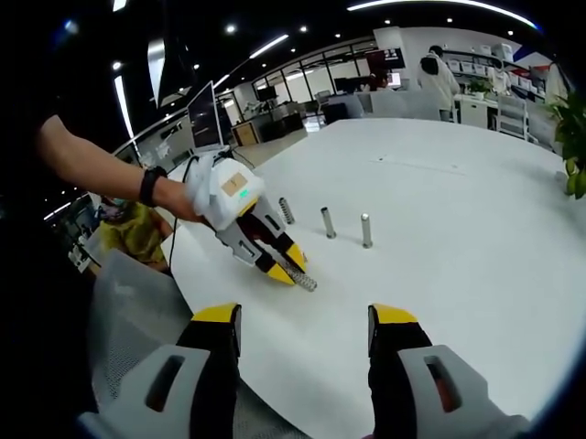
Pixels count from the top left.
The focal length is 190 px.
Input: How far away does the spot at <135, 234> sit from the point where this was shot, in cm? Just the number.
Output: 73.1
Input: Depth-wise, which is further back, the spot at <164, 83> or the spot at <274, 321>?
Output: spot at <164, 83>
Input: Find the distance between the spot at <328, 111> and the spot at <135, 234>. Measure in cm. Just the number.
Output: 466.8
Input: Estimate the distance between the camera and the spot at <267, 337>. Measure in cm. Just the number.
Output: 22.3
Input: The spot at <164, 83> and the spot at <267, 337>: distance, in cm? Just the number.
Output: 573.7
